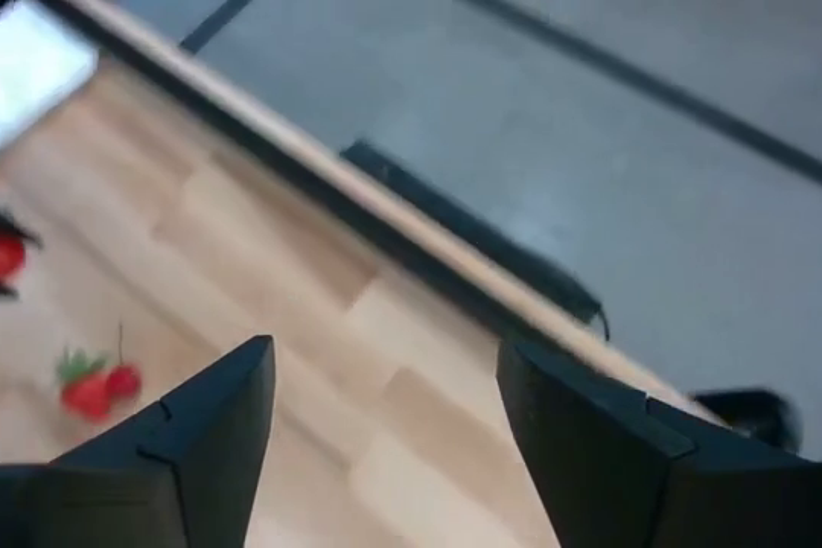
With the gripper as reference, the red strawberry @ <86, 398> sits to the left.
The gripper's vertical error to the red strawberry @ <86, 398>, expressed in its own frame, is 13.4 cm down.
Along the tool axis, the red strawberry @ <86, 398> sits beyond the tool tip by 17.4 cm.
